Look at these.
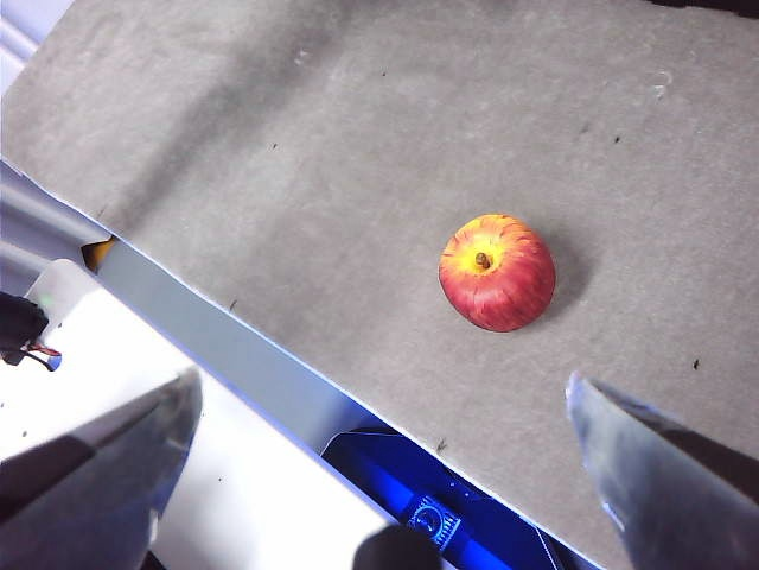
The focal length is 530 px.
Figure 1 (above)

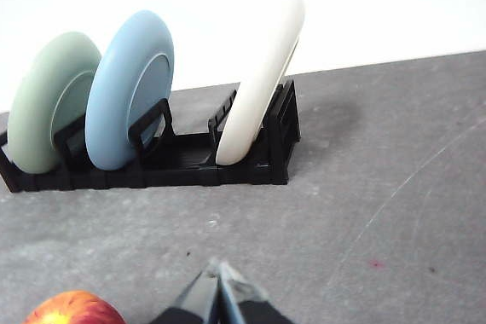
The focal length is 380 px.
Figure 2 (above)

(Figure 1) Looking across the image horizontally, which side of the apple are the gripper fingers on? Left.
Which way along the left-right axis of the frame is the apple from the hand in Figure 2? Left.
